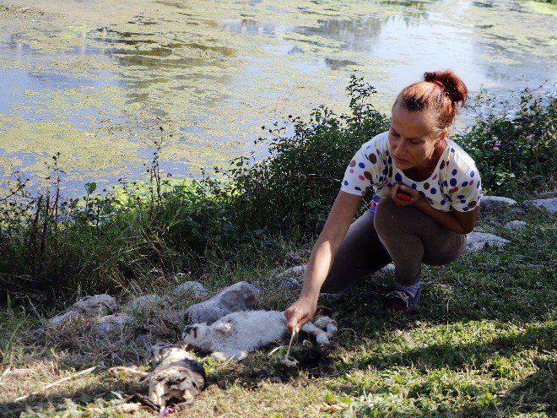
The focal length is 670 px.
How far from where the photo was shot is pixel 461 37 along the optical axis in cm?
1301

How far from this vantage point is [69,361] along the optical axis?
2.66 metres

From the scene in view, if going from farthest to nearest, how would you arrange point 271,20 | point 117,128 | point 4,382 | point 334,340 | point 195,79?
1. point 271,20
2. point 195,79
3. point 117,128
4. point 334,340
5. point 4,382

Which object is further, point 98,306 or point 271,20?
point 271,20

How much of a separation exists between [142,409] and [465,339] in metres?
1.38

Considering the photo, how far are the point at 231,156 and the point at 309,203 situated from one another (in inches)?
82.6

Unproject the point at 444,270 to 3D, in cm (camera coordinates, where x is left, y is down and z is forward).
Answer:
(-88, 33, 357)

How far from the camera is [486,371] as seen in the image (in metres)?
2.60

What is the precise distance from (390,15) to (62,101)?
9076mm

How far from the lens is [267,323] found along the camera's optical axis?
2861mm

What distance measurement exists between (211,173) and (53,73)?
127 inches

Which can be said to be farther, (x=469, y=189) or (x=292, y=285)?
(x=292, y=285)

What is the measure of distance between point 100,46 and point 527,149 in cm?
606

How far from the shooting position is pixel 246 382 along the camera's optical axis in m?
2.53

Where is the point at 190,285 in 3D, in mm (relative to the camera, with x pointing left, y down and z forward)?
(462, 402, 3532)

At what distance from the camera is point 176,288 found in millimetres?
3588

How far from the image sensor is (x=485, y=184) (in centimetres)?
570

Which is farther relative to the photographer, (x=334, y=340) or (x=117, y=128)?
(x=117, y=128)

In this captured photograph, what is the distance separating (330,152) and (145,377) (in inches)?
105

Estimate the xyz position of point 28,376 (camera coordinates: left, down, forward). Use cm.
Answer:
(94, 63, 252)

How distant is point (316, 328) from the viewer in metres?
2.89

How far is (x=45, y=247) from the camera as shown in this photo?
3905 mm

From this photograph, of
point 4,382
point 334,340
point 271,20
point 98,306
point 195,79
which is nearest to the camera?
point 4,382
